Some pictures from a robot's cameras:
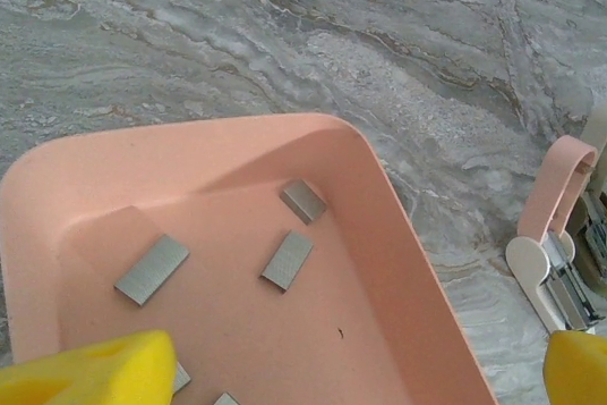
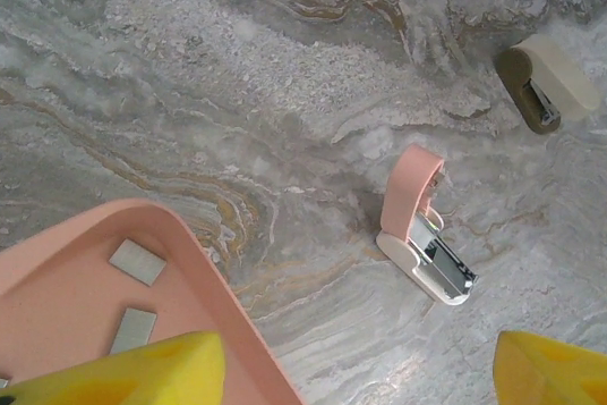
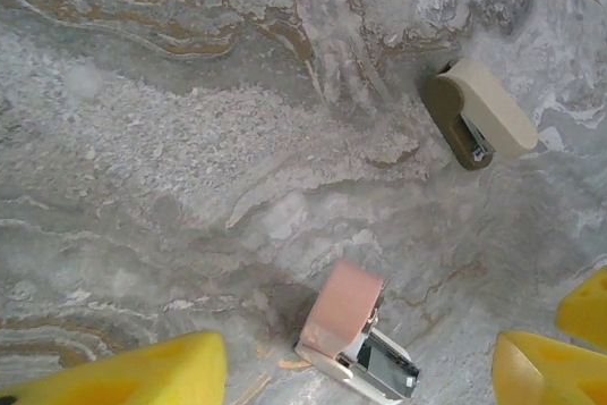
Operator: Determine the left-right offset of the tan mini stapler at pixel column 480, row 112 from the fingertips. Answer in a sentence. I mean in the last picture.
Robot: The side-to-side move that centers the gripper on the tan mini stapler at pixel column 480, row 112 is 0.066 meters to the right.
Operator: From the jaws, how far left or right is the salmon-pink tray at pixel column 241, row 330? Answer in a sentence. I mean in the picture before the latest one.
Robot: Centering the tool tip on the salmon-pink tray at pixel column 241, row 330 calls for a sideways translation of 0.047 meters to the left.
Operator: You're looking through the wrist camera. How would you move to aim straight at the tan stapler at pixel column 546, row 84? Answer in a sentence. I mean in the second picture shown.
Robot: The gripper is lined up with the tan stapler at pixel column 546, row 84 once it moves 0.120 meters to the right and 0.010 meters up.
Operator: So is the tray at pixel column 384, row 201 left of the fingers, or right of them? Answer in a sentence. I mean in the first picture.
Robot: With respect to the fingers, the tray at pixel column 384, row 201 is located on the right.
